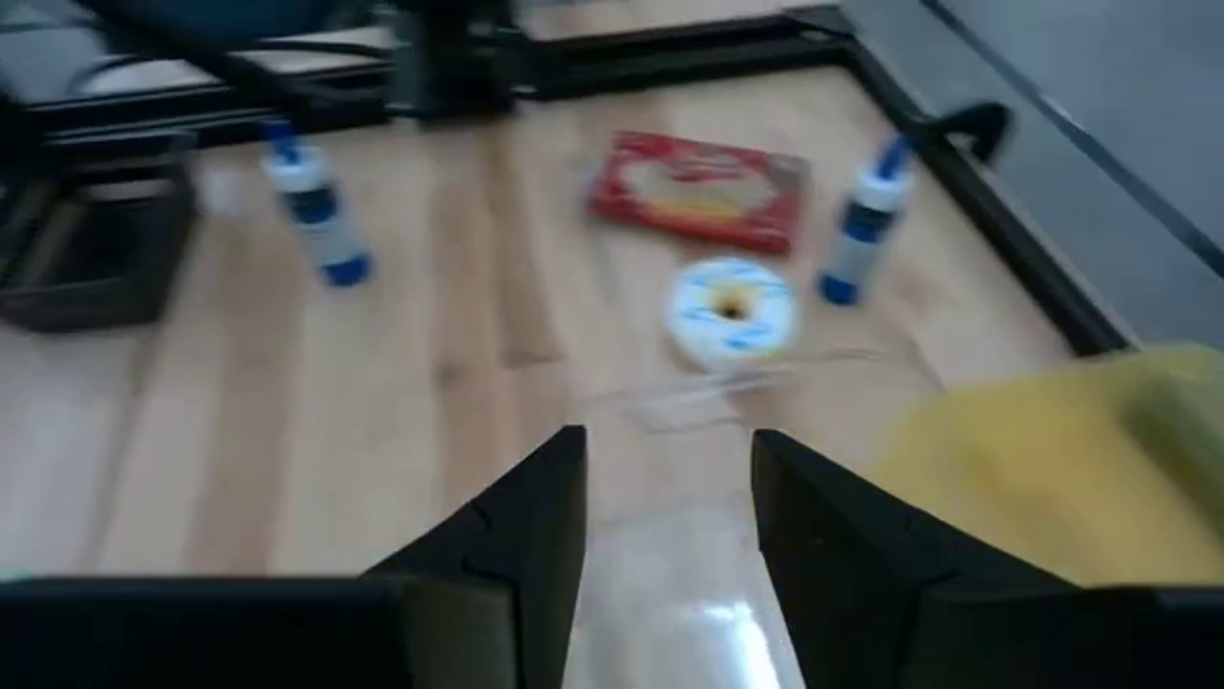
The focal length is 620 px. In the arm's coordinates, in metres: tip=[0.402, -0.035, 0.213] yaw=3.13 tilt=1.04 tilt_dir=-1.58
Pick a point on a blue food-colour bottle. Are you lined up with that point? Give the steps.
Blue food-colour bottle: at (882, 190)
Going straight down, the gripper lands: below the picture
Error right in the picture ≈ 0.141 m
Error up in the picture ≈ 0.238 m
Picture right, in the arm's axes = (cos(yaw), sin(yaw)) = (cos(3.13), sin(3.13)) = (-1.000, 0.012)
Picture up, in the arm's axes = (-sin(yaw), cos(yaw)) = (-0.012, -1.000)
Move = error right × picture right + error up × picture up = 0.141 × (-1.000, 0.012) + 0.238 × (-0.012, -1.000) = (-0.144, -0.236) m
Goal = tip + move = (0.402, -0.035) + (-0.144, -0.236) = (0.258, -0.271) m
Length of the move = √((-0.144)² + (-0.236)²) = 0.276 m
Lined up (within 0.02 m)? 0.276 ≥ 0.02, so no
